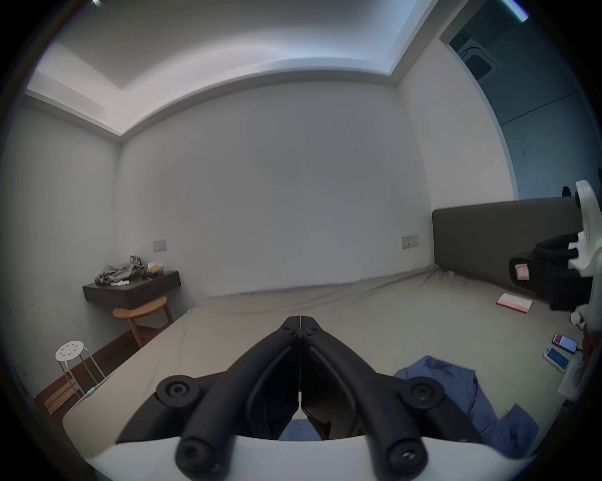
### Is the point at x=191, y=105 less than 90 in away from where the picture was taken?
yes

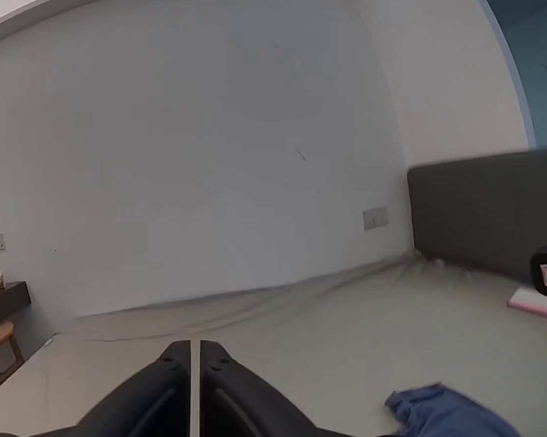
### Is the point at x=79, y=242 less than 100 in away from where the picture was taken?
yes

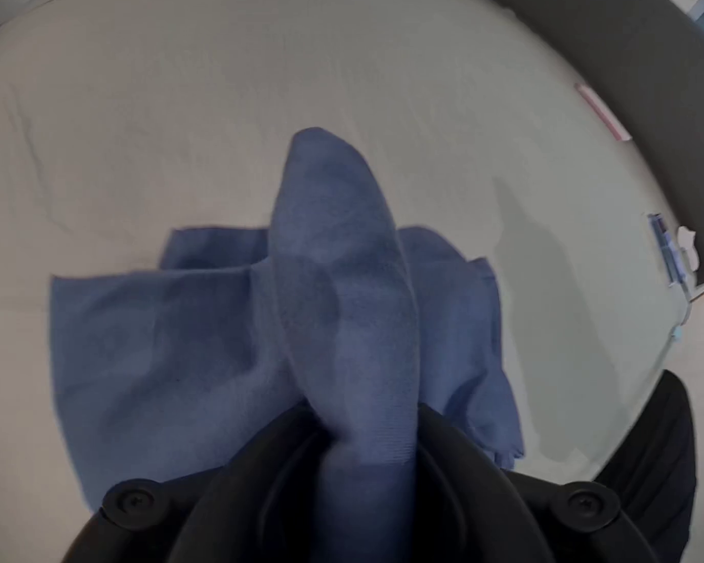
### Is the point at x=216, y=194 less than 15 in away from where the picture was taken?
yes

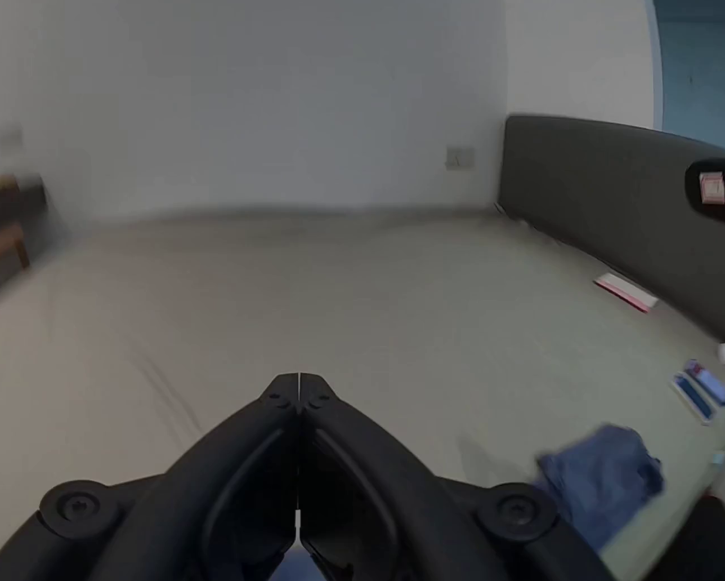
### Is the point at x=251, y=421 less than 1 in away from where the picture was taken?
no

